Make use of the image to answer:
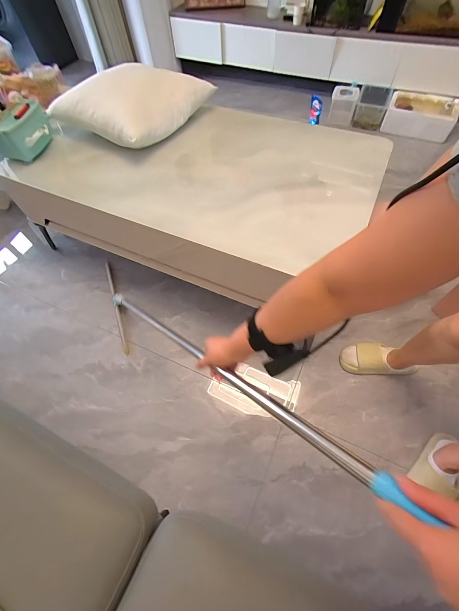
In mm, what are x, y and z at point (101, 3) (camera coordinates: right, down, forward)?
(-786, -1851, 1676)

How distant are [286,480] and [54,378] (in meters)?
0.876

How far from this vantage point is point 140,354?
1.026 m

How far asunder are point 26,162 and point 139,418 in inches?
39.01

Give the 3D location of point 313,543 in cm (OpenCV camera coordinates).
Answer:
(22.7, 64.7, 74.2)

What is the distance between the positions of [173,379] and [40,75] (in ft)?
4.179

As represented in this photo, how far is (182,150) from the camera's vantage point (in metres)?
0.956

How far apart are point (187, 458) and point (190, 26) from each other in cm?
272.3

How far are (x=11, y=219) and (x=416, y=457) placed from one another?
2124mm

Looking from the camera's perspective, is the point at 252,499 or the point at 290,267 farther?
the point at 252,499

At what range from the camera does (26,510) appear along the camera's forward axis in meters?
0.457

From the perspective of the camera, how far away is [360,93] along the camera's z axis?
1.751 meters

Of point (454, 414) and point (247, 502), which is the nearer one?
point (247, 502)

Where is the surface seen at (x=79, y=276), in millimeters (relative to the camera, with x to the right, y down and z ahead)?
(-670, -131, 1221)

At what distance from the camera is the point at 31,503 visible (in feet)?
1.521

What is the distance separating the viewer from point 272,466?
83.1 centimetres

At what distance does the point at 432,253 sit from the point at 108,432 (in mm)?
991

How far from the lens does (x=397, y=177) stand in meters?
1.581

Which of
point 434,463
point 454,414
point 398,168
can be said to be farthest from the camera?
point 398,168

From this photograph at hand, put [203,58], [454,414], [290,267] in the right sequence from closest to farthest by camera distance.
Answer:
[290,267]
[454,414]
[203,58]

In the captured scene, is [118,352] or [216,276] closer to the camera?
[216,276]

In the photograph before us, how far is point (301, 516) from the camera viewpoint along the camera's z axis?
0.770 m

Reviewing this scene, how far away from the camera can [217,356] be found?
505 mm
